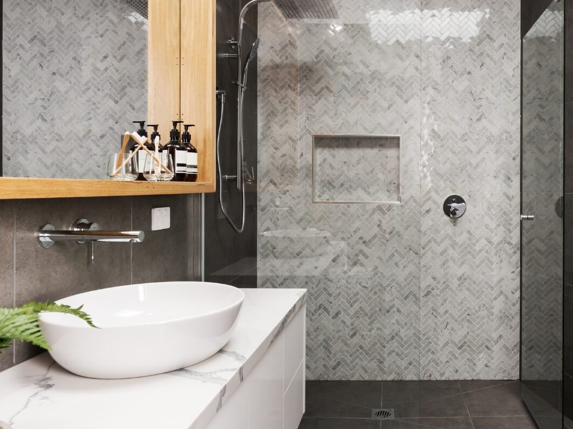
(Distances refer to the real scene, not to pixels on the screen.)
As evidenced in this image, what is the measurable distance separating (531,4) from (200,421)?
7.71 feet

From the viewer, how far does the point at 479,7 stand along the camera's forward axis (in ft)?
6.97

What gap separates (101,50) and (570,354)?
232cm

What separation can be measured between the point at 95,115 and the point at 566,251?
211 centimetres

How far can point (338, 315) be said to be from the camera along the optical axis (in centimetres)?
214

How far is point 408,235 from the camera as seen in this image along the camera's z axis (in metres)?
2.08

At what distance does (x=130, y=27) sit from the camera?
5.11 ft

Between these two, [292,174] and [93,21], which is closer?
[93,21]

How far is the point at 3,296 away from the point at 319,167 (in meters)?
1.37

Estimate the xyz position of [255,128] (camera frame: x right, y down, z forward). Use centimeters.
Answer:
(-14, -40, 213)

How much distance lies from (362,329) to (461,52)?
1.35m

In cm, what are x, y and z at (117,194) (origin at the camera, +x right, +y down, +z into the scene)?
(-44, -5, 122)

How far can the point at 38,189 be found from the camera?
3.08 ft

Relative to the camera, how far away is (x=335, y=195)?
209cm

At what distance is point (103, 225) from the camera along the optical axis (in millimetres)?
1446

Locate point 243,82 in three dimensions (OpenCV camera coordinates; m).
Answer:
(-0.20, -0.61, 2.13)

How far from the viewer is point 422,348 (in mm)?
2124

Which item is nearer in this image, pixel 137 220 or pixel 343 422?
pixel 137 220

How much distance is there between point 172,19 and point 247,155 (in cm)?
65

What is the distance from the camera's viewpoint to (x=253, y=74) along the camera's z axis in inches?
83.7

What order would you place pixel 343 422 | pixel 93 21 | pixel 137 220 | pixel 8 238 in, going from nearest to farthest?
pixel 8 238 < pixel 93 21 < pixel 137 220 < pixel 343 422

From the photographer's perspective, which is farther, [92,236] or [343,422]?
[343,422]

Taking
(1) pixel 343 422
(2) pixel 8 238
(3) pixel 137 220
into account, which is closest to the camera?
(2) pixel 8 238
